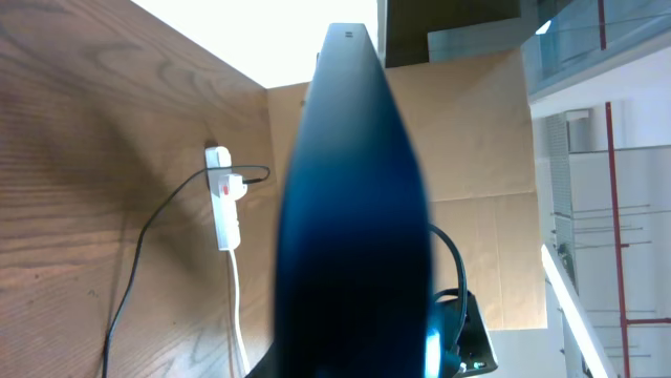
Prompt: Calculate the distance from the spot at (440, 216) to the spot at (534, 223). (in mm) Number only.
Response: 261

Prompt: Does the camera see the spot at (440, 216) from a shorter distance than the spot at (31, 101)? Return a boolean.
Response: False

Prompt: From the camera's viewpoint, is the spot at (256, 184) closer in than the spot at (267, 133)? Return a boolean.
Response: True

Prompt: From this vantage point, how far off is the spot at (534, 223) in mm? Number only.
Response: 967

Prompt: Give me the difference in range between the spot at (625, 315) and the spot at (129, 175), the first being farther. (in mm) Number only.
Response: 2398

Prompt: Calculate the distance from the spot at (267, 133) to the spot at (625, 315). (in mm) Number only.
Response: 3428

